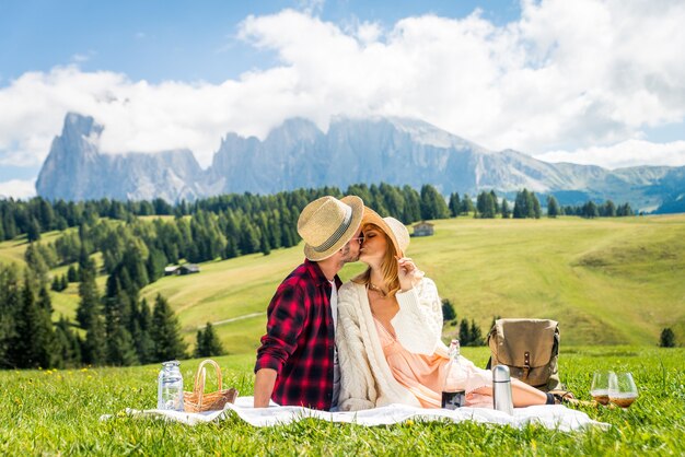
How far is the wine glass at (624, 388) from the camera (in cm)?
584.8
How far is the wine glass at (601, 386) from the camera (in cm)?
602.3
